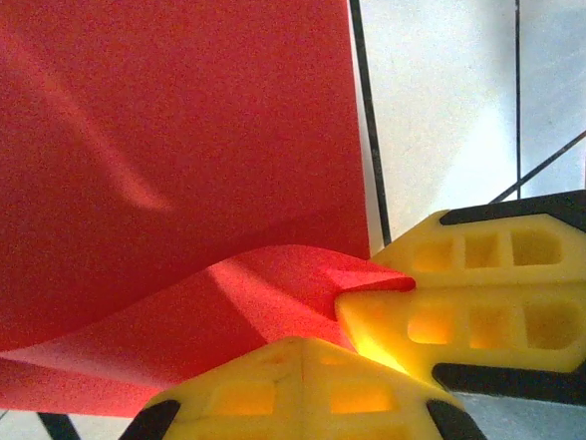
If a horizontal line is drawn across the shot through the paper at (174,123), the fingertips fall below it.
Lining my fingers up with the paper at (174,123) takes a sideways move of 2.5 cm left.
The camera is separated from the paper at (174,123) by 8.1 cm.
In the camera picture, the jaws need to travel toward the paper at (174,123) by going up.
